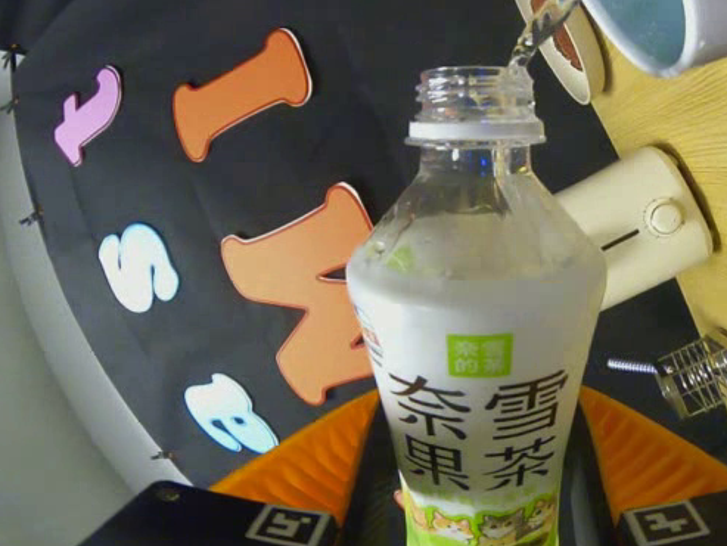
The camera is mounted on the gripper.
Query: Which has the lower depth value, the spot at column 93, row 133 or the spot at column 593, row 68?
Result: The spot at column 593, row 68
Query: The spot at column 618, row 168 is further than the spot at column 248, row 499 by how much? Answer in inches.
Result: 10.8 inches
Query: Which is further off, the spot at column 565, row 52 or the spot at column 505, row 312?
Result: The spot at column 565, row 52
Query: Under 2.8 inches from the camera, the spot at column 488, row 421? (Y/N)
Result: N
Query: Find the real distance, not the image one, between the spot at column 488, row 421 and the spot at column 618, row 168. Answer in inches.
Result: 14.0 inches
Query: Report the point-to-point distance between the spot at column 248, row 499 and the spot at column 505, row 312. Answer in inches.
Result: 2.8 inches
